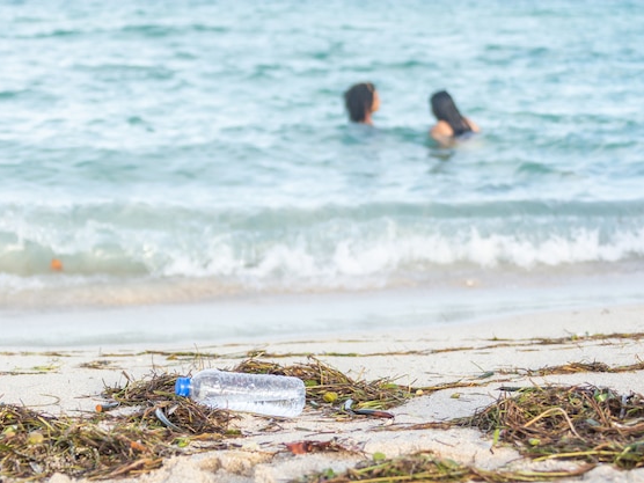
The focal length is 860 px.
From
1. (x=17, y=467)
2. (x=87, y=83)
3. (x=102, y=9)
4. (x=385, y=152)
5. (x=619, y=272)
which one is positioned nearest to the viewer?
(x=17, y=467)

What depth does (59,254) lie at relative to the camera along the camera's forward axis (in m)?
6.24

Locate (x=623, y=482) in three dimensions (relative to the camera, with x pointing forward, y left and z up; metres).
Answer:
(2.10, -0.74, -0.59)

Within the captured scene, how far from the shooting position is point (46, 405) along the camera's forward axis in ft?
9.82

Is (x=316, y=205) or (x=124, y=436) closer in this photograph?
(x=124, y=436)

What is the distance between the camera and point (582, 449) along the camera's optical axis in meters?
2.32

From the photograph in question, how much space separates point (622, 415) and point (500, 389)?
1.62ft

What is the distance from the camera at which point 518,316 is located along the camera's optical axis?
16.1 feet

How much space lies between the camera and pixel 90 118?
33.3 ft

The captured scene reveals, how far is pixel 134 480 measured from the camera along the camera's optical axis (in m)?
2.28

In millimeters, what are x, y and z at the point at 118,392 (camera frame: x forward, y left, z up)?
(3055, 725, -537)

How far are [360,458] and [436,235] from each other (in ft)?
14.5

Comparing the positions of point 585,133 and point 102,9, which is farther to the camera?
point 102,9

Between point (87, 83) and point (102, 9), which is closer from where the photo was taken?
point (87, 83)

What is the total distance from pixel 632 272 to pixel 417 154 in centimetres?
358

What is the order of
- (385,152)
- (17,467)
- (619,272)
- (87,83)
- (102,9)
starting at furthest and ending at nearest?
(102,9)
(87,83)
(385,152)
(619,272)
(17,467)

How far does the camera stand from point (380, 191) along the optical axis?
784cm

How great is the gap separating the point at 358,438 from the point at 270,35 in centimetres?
1316

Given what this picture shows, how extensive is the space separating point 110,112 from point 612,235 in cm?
630

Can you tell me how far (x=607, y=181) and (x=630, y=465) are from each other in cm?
667

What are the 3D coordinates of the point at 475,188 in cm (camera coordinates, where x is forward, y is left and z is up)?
(807, -145, 50)

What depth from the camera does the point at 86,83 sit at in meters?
11.6

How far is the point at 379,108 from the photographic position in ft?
36.1
